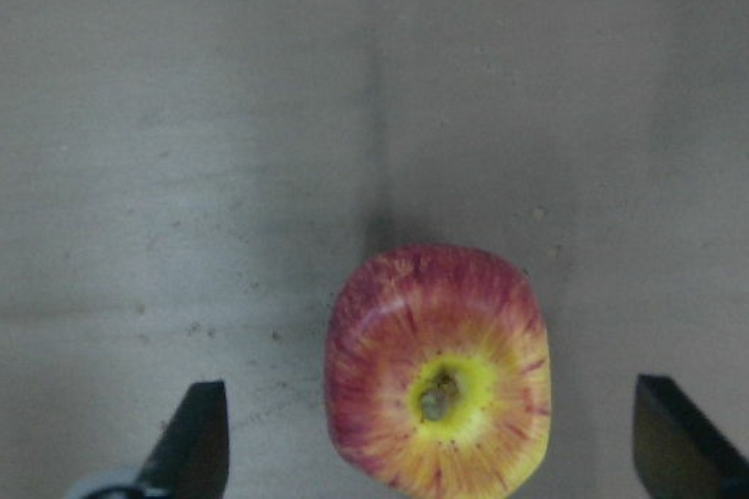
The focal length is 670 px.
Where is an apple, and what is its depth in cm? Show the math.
Position in the image: (436, 370)
Edge pixels: (324, 372), (548, 372)
Size in pixels = 548 - 324 = 224 px
Actual size: about 5.9 cm
Distance = focal length * actual size / size in pixels = 670 * 5.9 / 224 = 17.6 cm
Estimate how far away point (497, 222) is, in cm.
22.6
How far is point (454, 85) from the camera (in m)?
0.222
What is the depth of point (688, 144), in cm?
22.1
